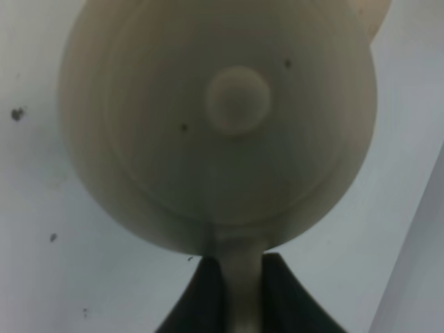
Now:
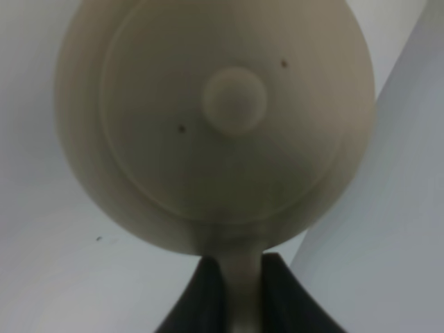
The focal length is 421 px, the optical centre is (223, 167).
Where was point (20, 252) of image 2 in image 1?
[119, 278]
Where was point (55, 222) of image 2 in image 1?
[147, 246]
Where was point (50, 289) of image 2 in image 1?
[151, 312]
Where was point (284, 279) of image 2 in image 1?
on the gripper
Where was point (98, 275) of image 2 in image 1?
hidden
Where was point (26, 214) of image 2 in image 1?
[120, 242]
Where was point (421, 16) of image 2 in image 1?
out of view
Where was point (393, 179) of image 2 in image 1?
out of view
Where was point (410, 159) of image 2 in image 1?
out of view
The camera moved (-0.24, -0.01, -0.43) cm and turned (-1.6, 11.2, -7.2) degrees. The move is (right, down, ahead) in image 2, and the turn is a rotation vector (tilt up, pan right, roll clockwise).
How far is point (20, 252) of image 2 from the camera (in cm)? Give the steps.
In image 1: (119, 278)
Lens distortion: small
With the camera's turn undone = (119, 278) rotated by (1.6, -11.2, 7.2) degrees = (14, 253)
Parallax in x = 14 − 20 = -6 px, too small to triangulate
Depth ≈ 24.4 cm
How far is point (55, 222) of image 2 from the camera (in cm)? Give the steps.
In image 1: (147, 246)
Lens distortion: small
With the camera's turn undone = (147, 246) rotated by (1.6, -11.2, 7.2) degrees = (49, 222)
Parallax in x = 49 − 55 = -6 px, too small to triangulate
Depth ≈ 24.6 cm
